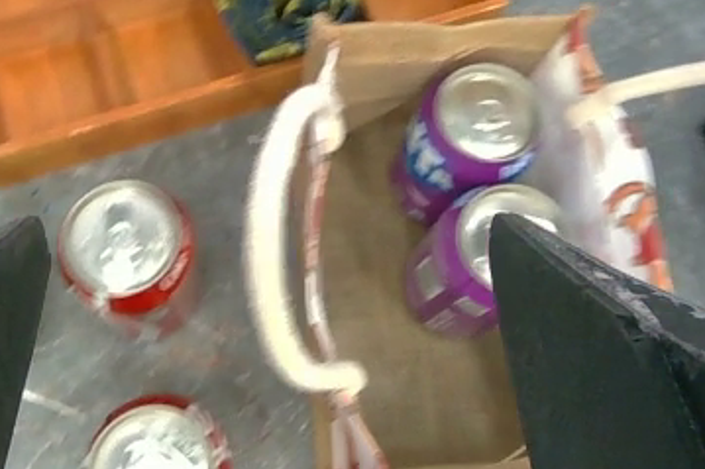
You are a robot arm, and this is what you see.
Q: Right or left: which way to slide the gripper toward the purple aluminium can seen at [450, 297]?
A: Going by the photo, right.
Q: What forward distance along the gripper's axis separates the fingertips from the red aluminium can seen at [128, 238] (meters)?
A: Close to 0.11 meters.
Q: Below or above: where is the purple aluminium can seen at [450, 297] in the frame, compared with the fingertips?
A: The purple aluminium can seen at [450, 297] appears below the fingertips in the frame.
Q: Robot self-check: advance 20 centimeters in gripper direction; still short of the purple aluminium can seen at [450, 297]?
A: No.
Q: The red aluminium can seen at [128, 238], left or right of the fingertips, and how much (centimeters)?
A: 7 centimeters left, roughly.
